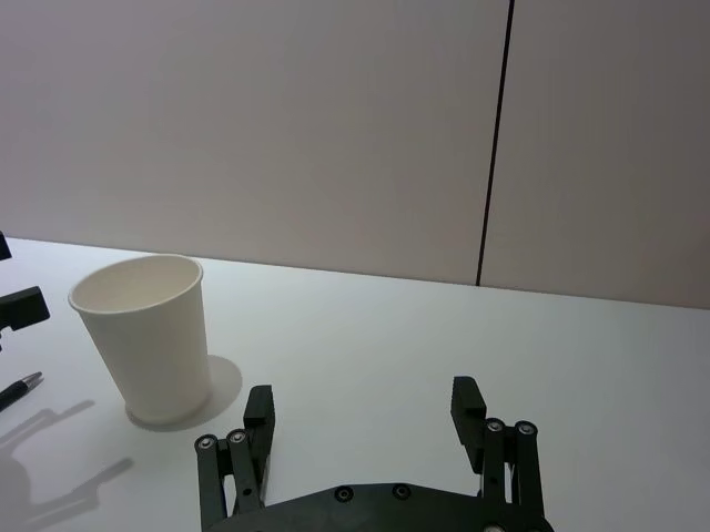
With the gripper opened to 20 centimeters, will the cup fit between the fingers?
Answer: yes
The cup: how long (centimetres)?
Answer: about 12.8 centimeters
